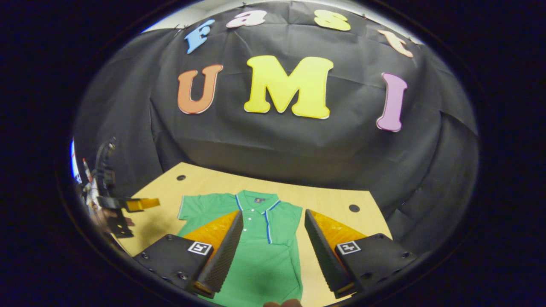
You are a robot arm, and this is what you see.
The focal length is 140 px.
**Question:** distance from the green shirt near (260, 251) to the wooden table near (332, 200)? No need to be exact.
**Answer:** 387 mm

**Question:** How far does the green shirt near (260, 251) lie from the point of view of this shot? No need to be exact.
**Answer:** 303 mm

**Question:** Report the point-to-point distance between point (214, 225) and point (312, 135). No need to be exact.
**Answer:** 510 mm

